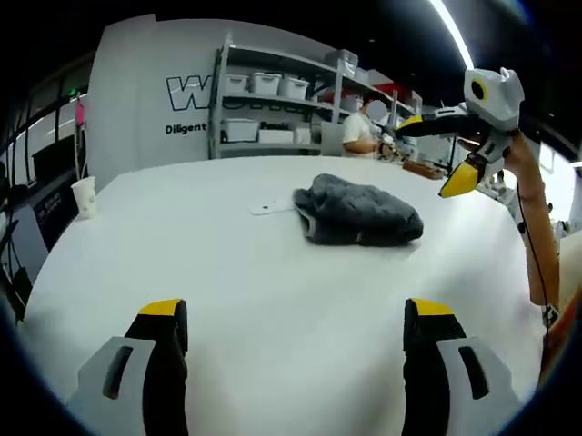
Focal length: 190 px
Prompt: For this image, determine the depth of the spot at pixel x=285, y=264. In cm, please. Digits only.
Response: 23.1

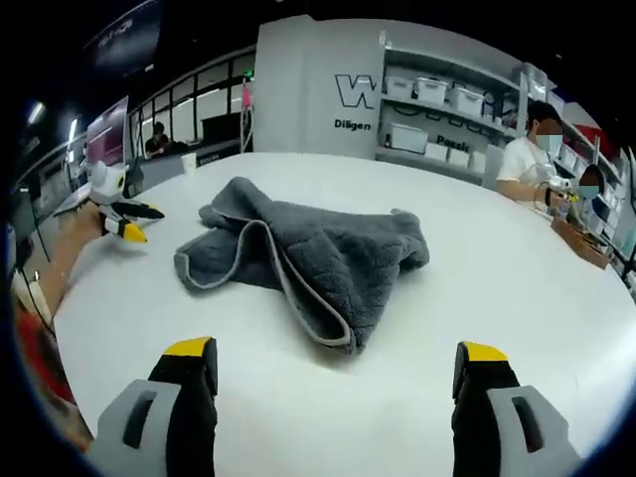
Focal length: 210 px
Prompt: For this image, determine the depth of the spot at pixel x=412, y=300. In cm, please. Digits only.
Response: 22.4

